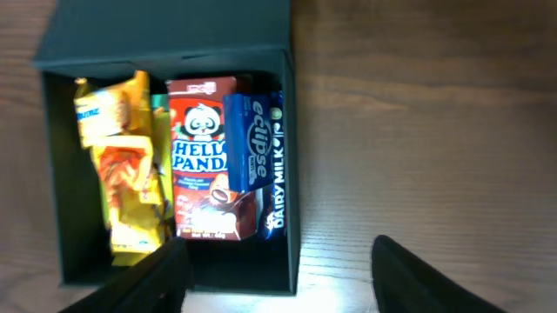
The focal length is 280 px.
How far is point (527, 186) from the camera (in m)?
0.26
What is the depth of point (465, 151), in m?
0.26
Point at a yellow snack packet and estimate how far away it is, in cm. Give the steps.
Position in the image: (113, 112)
Opposite edges: (77, 114), (148, 103)
Apparent size = √((148 - 77)² + (114 - 103)²) = 72 px
True size ≈ 5.8 cm
Distance from the camera = focal length · true size / apparent size = 280 · 5.8 / 72 = 22.6 cm
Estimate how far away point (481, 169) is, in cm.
25.9
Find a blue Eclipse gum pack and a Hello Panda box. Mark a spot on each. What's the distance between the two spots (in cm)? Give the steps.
Blue Eclipse gum pack: at (248, 131), depth ≈ 21.7 cm
Hello Panda box: at (215, 211), depth ≈ 24.4 cm
Gap across the image ≈ 7.4 cm
Depth gap = 24.4 - 21.7 = 2.7 cm
Total distance = √(gap across the image² + depth gap²) = √(7.4² + 2.7²) = 7.9 cm
